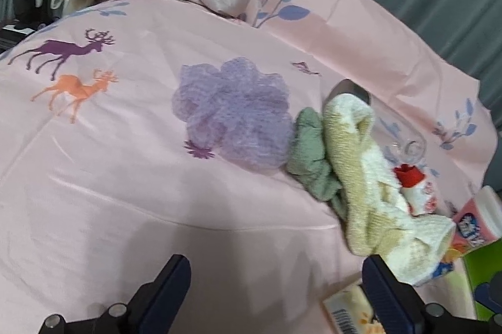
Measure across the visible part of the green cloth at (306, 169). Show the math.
Actual size ~ 3.4 cm
Endpoints: (290, 174), (330, 163)
Size in pixels = sqrt((330 - 290)**2 + (174 - 163)**2) = 41 px
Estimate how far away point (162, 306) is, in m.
0.077
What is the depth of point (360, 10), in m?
0.449
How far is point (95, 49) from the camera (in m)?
0.180
